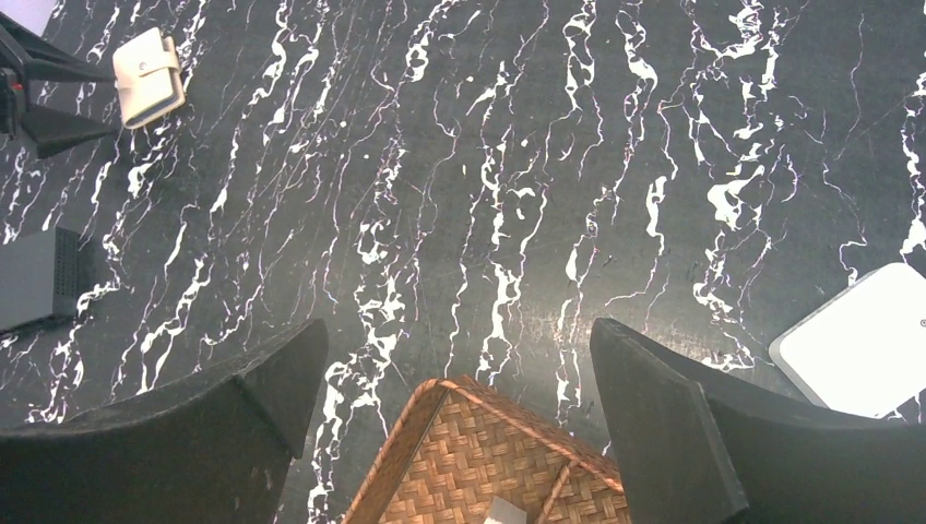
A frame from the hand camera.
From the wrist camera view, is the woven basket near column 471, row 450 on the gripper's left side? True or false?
false

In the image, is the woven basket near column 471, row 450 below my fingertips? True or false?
true

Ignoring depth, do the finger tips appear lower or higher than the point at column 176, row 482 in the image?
higher

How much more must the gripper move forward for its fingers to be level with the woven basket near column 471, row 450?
0.047 m

